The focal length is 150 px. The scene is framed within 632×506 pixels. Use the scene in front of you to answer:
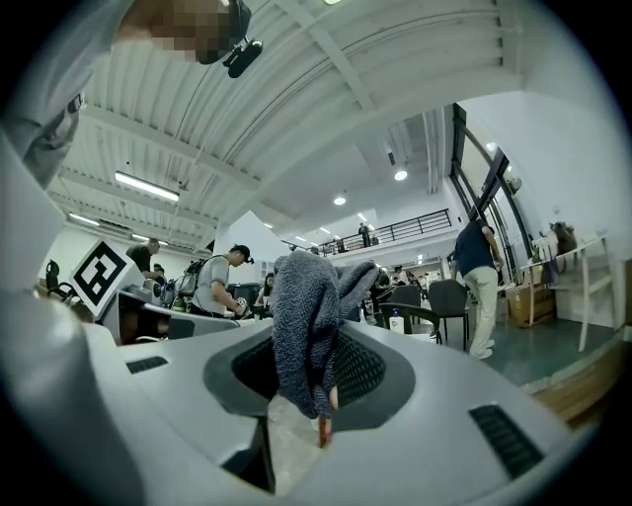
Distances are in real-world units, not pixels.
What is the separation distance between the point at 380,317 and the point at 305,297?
1.020 meters

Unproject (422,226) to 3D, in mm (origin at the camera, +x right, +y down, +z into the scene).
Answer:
(4584, -918, 5471)

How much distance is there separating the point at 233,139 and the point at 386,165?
15.901ft

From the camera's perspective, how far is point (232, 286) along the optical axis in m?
3.062

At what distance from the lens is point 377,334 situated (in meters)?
0.069

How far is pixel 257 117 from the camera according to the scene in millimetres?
1297

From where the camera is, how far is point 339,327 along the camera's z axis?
8.3 centimetres

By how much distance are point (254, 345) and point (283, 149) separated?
7.404 ft

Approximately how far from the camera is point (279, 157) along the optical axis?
6.266ft

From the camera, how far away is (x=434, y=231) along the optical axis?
5.027 metres

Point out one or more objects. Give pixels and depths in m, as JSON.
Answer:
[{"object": "cloth", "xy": [308, 317], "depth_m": 0.073}]

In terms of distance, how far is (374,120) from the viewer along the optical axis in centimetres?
118.9

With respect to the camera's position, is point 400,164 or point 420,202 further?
point 420,202

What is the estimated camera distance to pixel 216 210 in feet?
9.763

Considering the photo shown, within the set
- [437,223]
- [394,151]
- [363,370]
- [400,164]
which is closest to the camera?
[363,370]

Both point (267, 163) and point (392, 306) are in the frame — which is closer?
point (392, 306)

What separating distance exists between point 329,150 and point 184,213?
10.965 ft

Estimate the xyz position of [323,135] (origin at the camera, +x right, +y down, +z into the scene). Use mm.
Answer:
(108, -1331, 1510)
